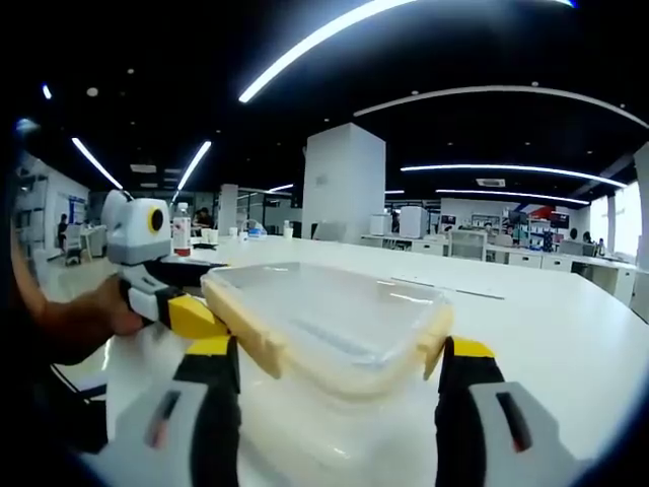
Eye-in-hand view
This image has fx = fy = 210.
| the spot at pixel x=277, y=98 compared to the spot at pixel x=399, y=424, nearer | the spot at pixel x=399, y=424 |
| distance from camera to the spot at pixel x=427, y=244 | 2.3 m |
| the spot at pixel x=496, y=259 distance to camera | 2.0 m |
| 3D dist the spot at pixel x=496, y=259 to the spot at pixel x=262, y=403 | 2.7 m |
| the spot at pixel x=456, y=248 observed depth | 2.1 m |
